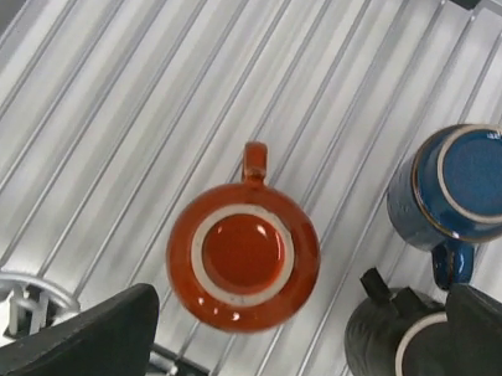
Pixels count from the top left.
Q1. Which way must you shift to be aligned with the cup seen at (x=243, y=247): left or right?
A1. Left.

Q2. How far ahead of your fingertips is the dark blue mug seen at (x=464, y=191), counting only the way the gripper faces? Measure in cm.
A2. 8.4 cm.

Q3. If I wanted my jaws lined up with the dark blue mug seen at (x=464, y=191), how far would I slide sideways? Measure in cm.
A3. Right: 7.7 cm.

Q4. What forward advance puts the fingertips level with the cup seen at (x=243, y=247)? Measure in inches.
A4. 2.7 in.

